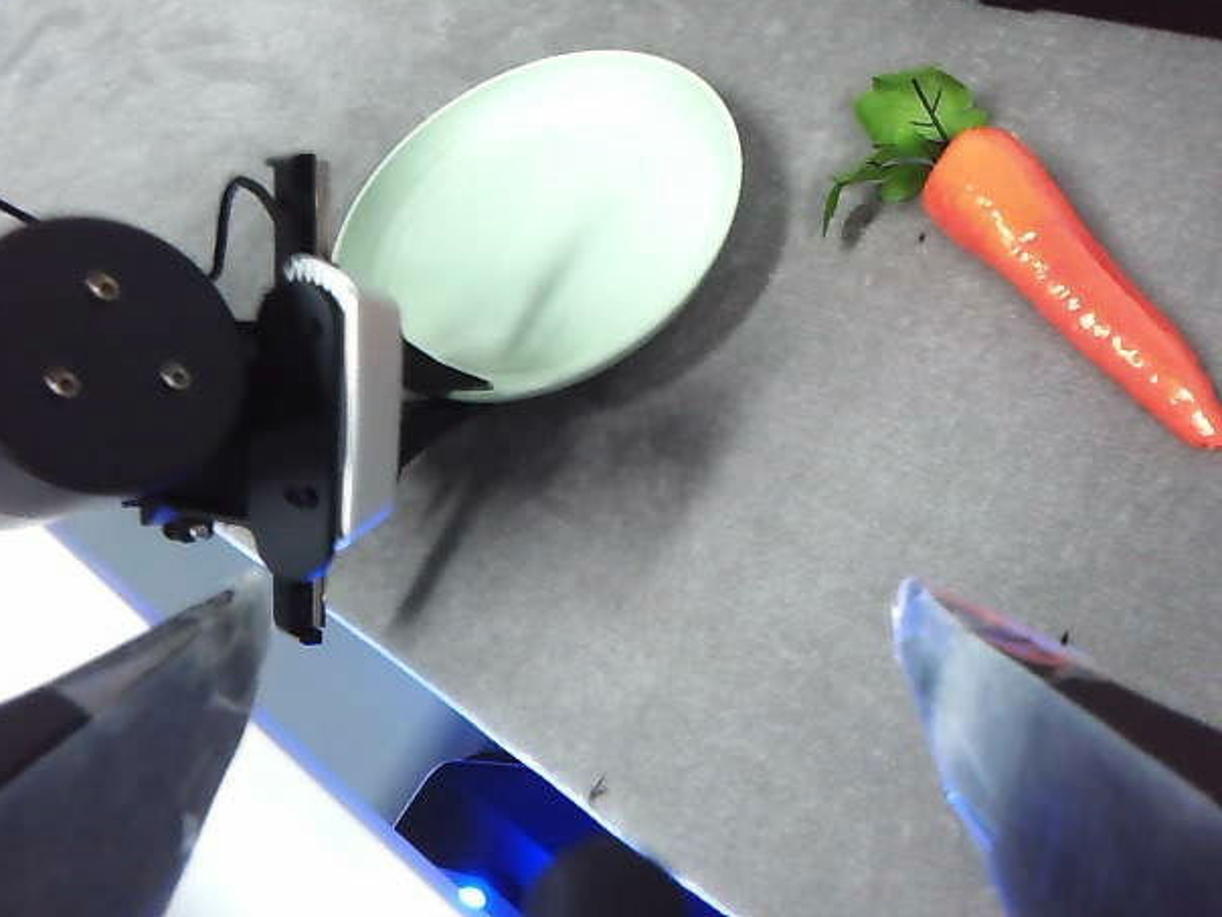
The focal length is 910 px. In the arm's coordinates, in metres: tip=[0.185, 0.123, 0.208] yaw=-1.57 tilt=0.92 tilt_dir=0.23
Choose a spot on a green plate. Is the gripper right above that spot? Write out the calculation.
Green plate: at (549, 217)
Where the gripper would land: (762, 797)
Error right in the image ~ -0.078 m
Error up in the image ~ 0.265 m
Image right, in the arm's axes = (cos(yaw), sin(yaw)) = (cos(-1.57), sin(-1.57)) = (0.001, -1.000)
Image up, in the arm's axes = (-sin(yaw), cos(yaw)) = (1.000, 0.001)
Move = error right * image right + error up * image up = -0.078 * (0.001, -1.000) + 0.265 * (1.000, 0.001) = (0.265, 0.078) m
Goal = tip + move = (0.185, 0.123) + (0.265, 0.078) = (0.450, 0.201) m
Distance to move = sqrt(0.265**2 + 0.078**2) = 0.276 m
Lined up (within 0.02 m)? 0.276 >= 0.02, so no
